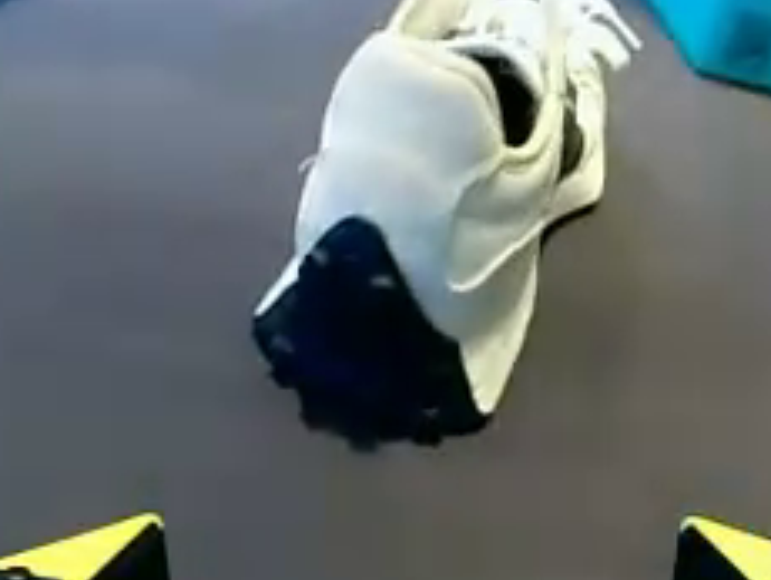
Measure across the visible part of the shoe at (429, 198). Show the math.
True size ≈ 7.6 cm
Edge pixels: (317, 159), (541, 238)
Size in the image = sqrt((541 - 317)^2 + (238 - 159)^2) = 238 px
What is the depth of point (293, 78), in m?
0.42
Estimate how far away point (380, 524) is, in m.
0.20
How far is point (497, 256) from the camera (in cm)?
21.5
